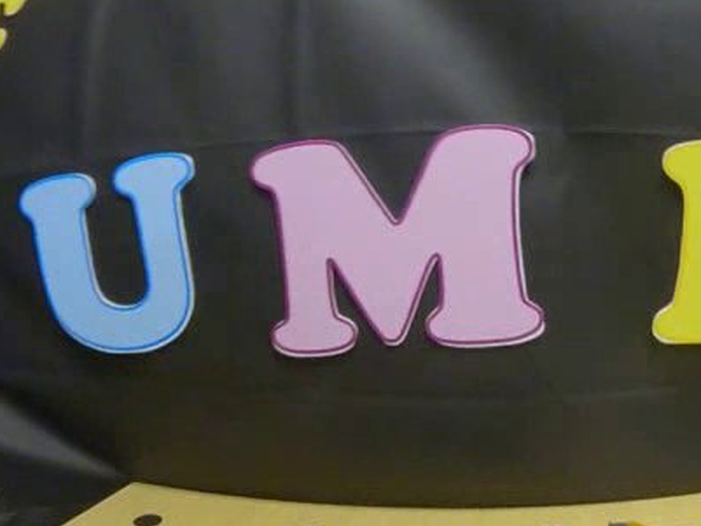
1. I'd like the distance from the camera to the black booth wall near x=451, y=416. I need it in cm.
75.1cm
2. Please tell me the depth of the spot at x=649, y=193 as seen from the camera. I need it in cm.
64.4cm
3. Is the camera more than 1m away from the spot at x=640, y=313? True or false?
false
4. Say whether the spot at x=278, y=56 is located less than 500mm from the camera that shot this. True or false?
false
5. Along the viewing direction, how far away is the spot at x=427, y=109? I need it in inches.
27.2in
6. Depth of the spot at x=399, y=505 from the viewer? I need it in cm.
81.6cm
